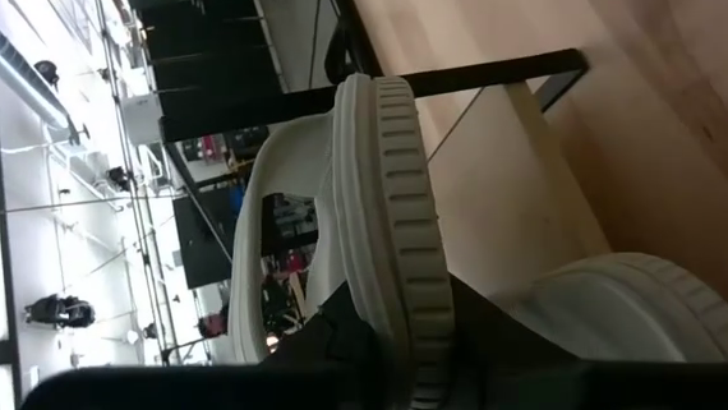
Compared with the grey slide we carry at (394, 230), the surface at (646, 236) is farther from the lens by 9.9 centimeters.
The camera sees the surface at (360, 15) at a depth of 43.1 centimeters.
The range from the camera to the surface at (432, 235) is 7.9 centimeters.
The surface at (10, 368) and the grey slide we carry at (394, 230) sit about 286.9 centimeters from each other.
In camera coordinates, the surface at (354, 211) has a depth of 8.0 centimeters.
In this image, the depth of the surface at (606, 192) is roughly 19.3 centimeters.
The surface at (673, 243) appears at a camera distance of 16.7 centimeters.
The distance from the camera to the surface at (10, 368) is 210.4 centimeters.
